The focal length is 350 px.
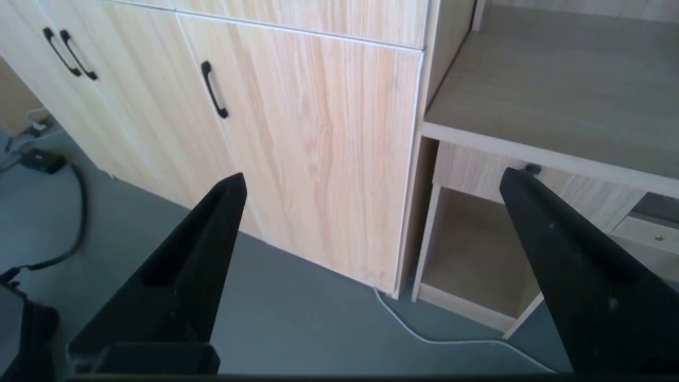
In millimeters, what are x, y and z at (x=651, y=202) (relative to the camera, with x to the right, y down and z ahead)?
(430, 6, 479)

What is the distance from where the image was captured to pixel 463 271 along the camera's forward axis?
0.91 m

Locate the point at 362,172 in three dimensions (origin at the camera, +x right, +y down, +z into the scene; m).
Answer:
(0.039, -0.045, 0.625)

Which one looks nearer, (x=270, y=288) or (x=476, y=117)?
(x=476, y=117)

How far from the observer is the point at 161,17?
0.57 m

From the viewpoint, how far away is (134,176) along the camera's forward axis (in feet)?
3.55

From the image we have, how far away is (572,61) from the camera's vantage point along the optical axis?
0.58 meters

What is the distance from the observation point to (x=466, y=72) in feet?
1.87

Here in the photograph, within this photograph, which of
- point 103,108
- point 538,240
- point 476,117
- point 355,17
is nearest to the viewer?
point 538,240

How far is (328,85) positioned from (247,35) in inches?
5.60

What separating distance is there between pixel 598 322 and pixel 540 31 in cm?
72.1

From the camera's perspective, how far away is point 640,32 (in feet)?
2.03

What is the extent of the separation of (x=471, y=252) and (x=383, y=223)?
359 mm

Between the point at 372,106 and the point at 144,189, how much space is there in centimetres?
100.1

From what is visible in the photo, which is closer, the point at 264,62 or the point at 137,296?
the point at 137,296

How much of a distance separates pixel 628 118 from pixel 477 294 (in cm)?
52.5

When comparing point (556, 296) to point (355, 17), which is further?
point (355, 17)

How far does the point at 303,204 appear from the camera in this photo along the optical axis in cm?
77.3

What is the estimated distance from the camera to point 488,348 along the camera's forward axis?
0.88 meters

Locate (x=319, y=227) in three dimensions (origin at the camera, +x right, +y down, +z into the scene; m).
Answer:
(-0.048, 0.070, 0.815)

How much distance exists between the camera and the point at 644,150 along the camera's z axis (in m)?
0.45

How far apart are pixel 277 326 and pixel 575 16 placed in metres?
0.97

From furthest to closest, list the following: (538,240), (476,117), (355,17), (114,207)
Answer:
(114,207)
(476,117)
(355,17)
(538,240)
